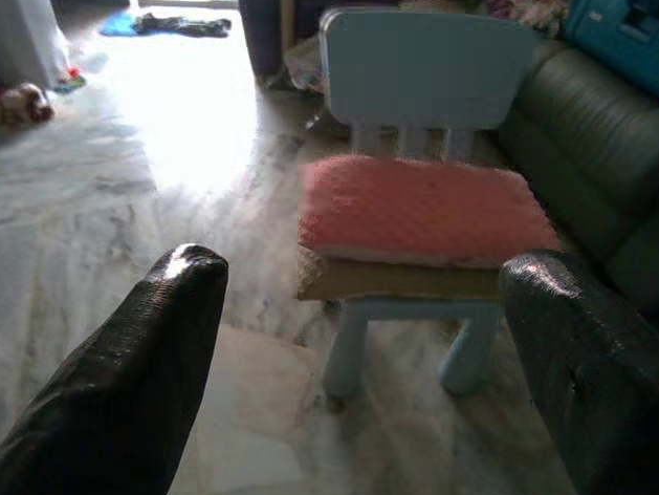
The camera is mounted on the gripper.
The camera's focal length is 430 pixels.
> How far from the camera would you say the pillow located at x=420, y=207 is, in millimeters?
682 millimeters
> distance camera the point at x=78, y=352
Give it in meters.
0.06 meters
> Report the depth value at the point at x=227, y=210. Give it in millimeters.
1306 millimeters
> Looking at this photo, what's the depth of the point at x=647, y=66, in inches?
41 inches
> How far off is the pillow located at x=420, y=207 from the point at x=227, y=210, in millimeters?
773 millimeters
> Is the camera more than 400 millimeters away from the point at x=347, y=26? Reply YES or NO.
YES
